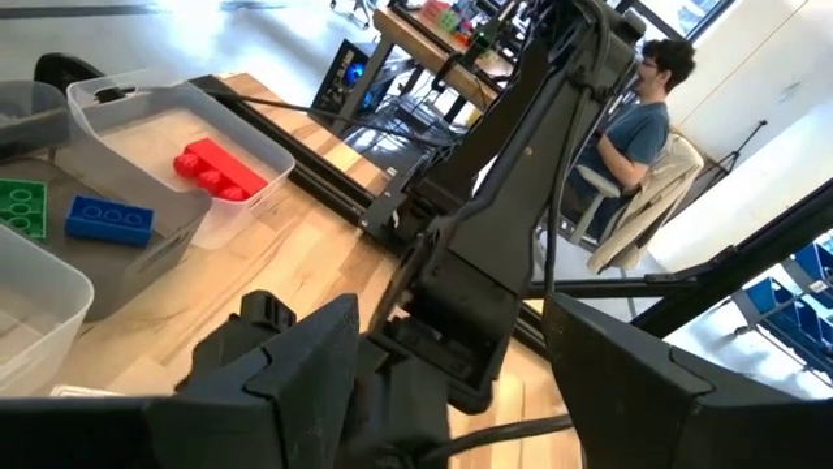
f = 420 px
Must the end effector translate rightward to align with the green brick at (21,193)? no
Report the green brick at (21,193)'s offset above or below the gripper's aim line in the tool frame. down: 3.1 cm
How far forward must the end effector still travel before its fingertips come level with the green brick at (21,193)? ~25.6 cm
